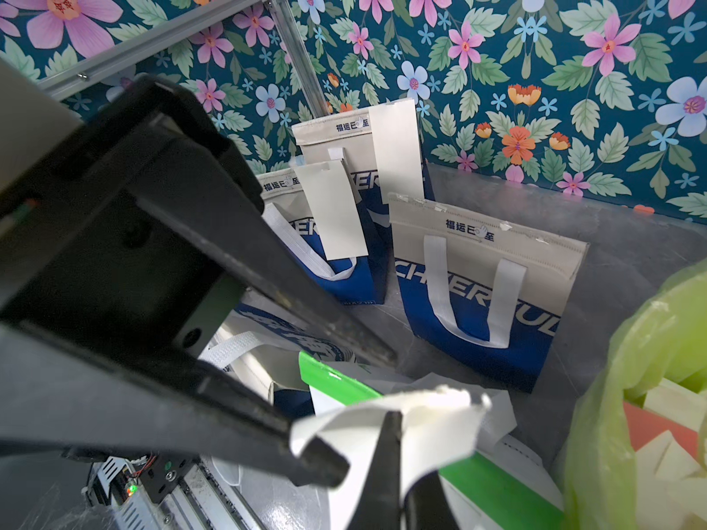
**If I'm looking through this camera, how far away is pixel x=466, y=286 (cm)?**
31.8 cm

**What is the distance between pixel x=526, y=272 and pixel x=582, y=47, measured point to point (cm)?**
41.3 cm

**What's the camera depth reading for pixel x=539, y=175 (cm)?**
60.2 cm

